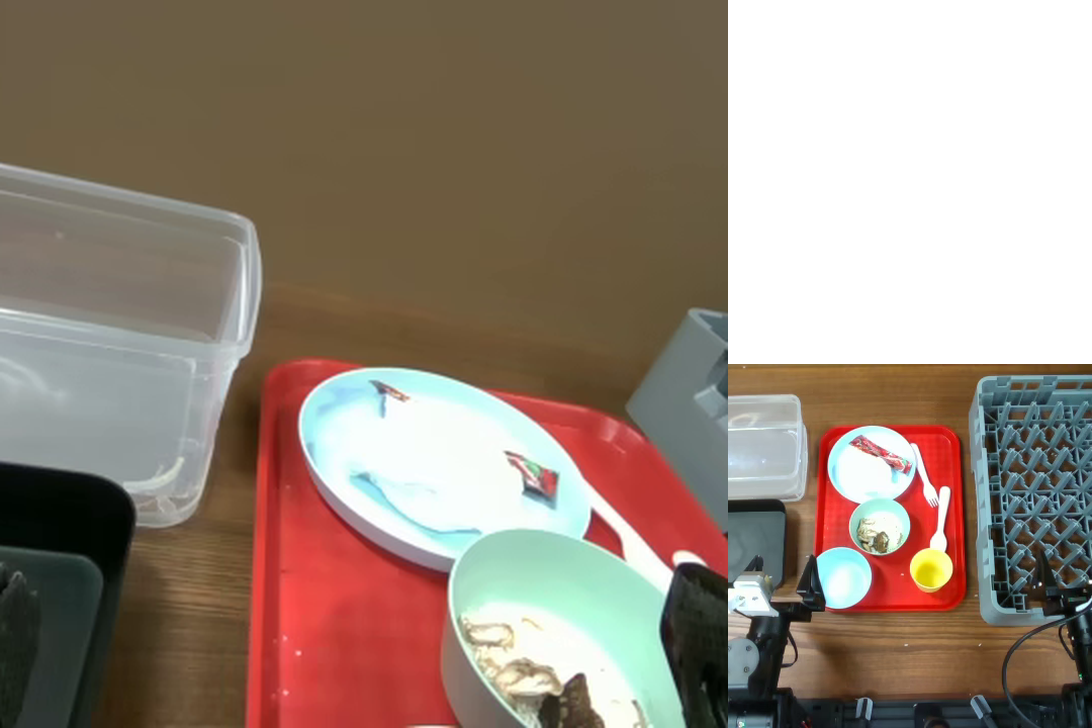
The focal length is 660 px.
closer to viewer the green bowl at <512, 589> vs the surface at <530, 237> ... the green bowl at <512, 589>
the plate at <411, 476> depth (from camera) ... 404 millimeters
the surface at <39, 276> rearward offset from the surface at <389, 656> ... 131 millimeters
viewer distance to the surface at <225, 37> ... 507 millimeters
farther from camera (the surface at <191, 397> vs the surface at <474, 399>) ... the surface at <474, 399>
